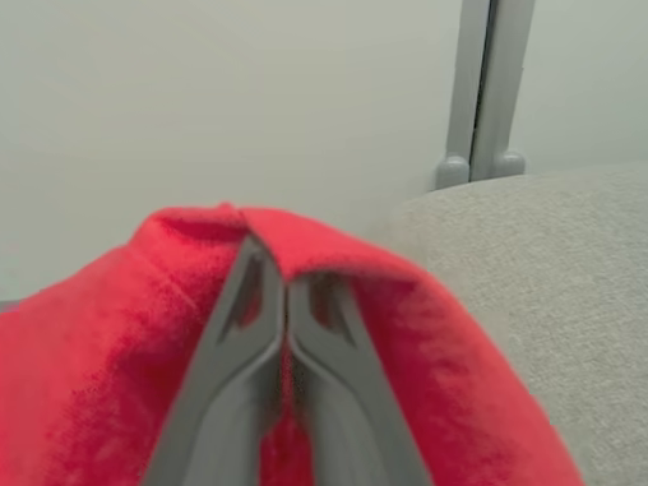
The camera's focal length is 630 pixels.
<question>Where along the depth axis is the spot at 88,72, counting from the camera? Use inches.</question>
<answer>approx. 25.4 in</answer>
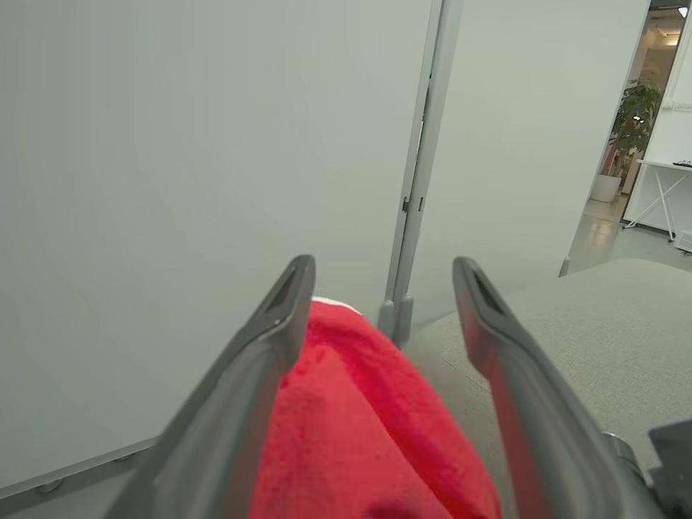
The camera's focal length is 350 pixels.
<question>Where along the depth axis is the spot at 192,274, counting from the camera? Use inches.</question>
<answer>approx. 23.0 in</answer>
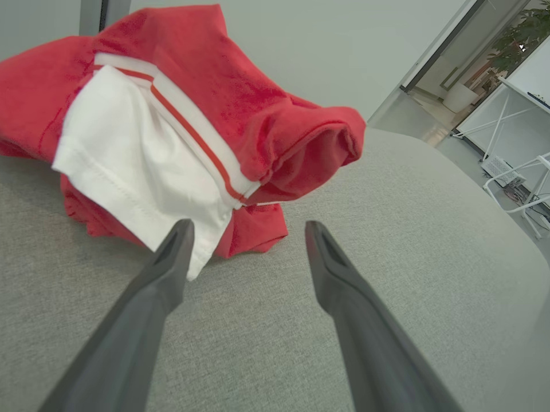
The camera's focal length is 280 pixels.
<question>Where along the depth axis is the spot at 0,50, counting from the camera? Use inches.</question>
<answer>approx. 16.3 in</answer>
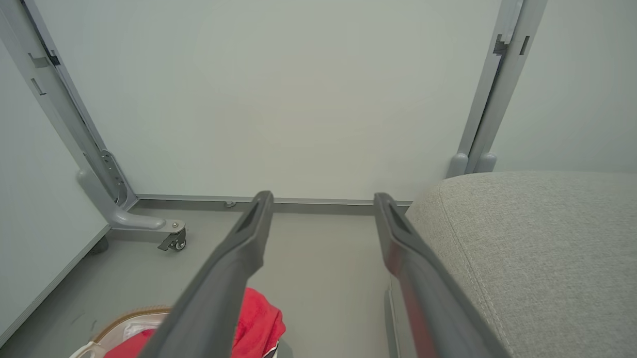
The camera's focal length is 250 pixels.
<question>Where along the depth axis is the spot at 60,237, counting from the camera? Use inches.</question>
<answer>approx. 21.7 in</answer>
